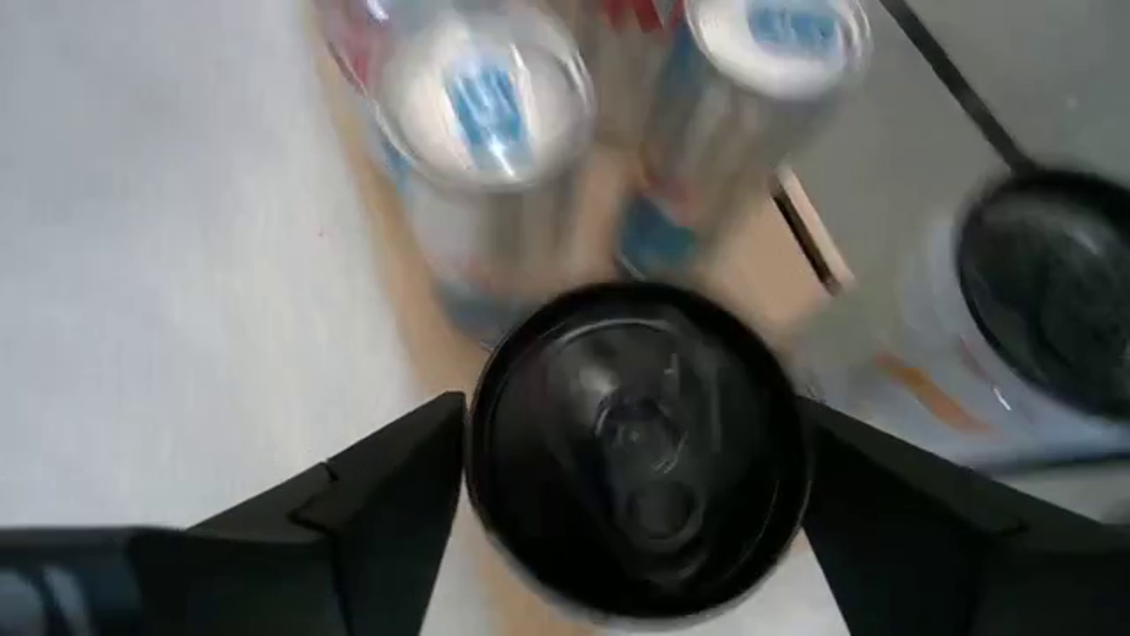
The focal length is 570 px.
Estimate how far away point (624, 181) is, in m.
0.287
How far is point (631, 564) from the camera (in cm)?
8.6
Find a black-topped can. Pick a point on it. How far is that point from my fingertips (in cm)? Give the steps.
Where the fingertips would meet: pixel (629, 417), depth ≈ 10.9 cm
Black-topped can: pixel (638, 447), depth ≈ 9.1 cm
Ahead = object depth − fingertip depth = 9.1 − 10.9 = -1.8 cm
Right of the fingertips ≈ 0.0 cm
Down from the fingertips ≈ 0.2 cm
Straight-line distance = √(ahead² + right² + down²) = √((-1.8)² + 0.0² + 0.2²) = 1.8 cm
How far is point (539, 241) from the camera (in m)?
0.169
